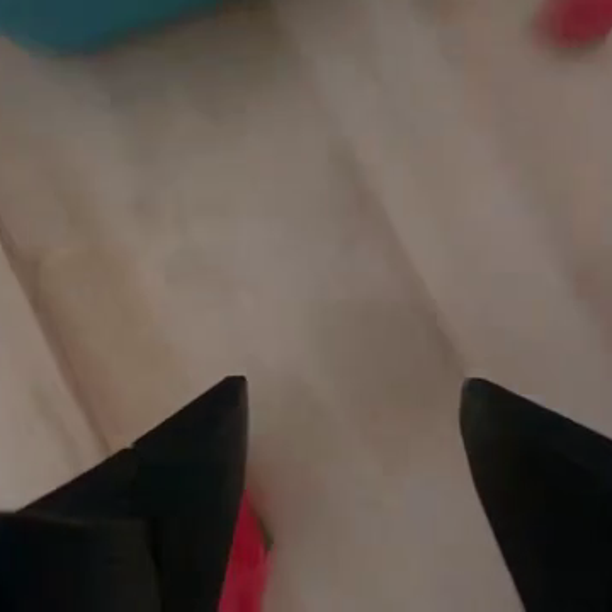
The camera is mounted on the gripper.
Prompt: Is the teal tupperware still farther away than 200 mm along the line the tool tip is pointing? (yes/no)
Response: No

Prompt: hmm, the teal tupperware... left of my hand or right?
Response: Left

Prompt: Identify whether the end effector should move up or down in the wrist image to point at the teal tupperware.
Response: Up

